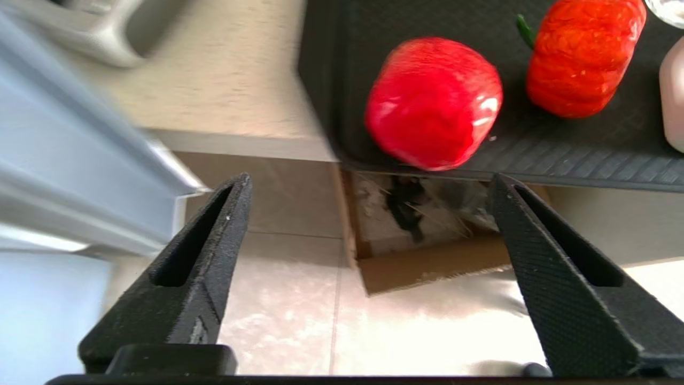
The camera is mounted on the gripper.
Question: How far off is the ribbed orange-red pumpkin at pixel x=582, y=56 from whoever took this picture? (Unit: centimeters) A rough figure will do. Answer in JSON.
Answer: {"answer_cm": 21}

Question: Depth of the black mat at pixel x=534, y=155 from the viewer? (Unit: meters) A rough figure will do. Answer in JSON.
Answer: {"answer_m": 0.25}

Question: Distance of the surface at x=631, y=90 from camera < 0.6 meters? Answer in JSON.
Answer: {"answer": true}

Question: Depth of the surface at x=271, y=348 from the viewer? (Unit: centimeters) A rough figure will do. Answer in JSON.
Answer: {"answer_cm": 97}

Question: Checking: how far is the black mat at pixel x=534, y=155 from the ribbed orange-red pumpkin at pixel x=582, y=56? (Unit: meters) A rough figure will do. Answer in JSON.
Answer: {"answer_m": 0.07}

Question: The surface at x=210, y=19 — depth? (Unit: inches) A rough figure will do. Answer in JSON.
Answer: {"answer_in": 12}

